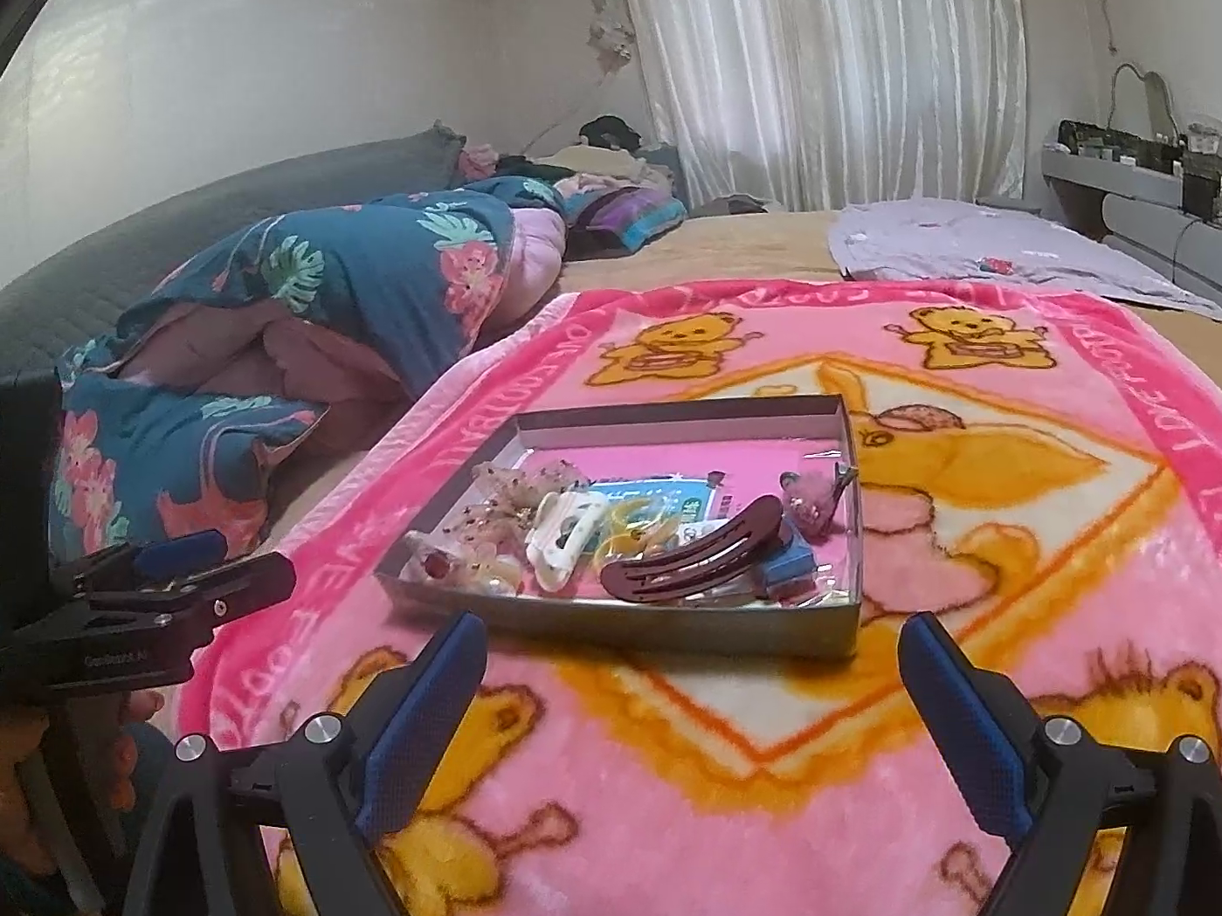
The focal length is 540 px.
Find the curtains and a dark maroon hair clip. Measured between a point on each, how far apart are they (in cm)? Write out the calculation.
Curtains: at (829, 47), depth ≈ 196.9 cm
Dark maroon hair clip: at (698, 558), depth ≈ 29.2 cm
Offset in the image plane ≈ 224.8 cm
Depth offset = 196.9 - 29.2 = 167.7 cm
Straight-line distance = √(offset in the image plane² + depth offset²) = √(224.8² + 167.7²) = 280.5 cm
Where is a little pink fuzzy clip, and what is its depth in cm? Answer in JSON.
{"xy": [811, 497], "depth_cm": 31.6}
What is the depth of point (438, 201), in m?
0.760
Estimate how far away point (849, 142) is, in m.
2.252
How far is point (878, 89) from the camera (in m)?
2.055
